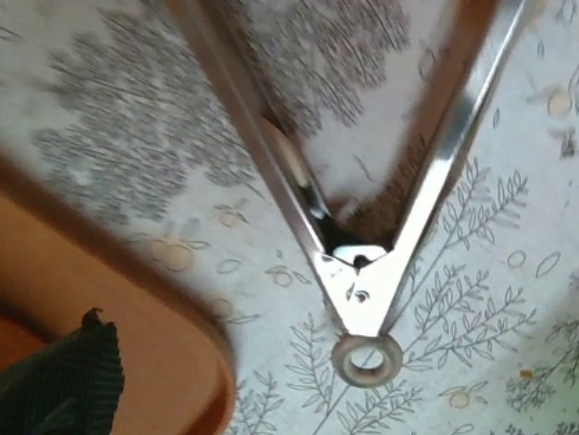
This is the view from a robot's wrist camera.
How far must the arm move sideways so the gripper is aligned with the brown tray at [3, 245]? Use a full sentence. The arm's lateral step to align the jaws with the brown tray at [3, 245] is 12.5 cm left.
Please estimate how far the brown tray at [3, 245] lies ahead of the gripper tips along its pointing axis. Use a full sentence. Looking down the gripper's axis, the fingertips are behind the brown tray at [3, 245] by 7.9 cm.
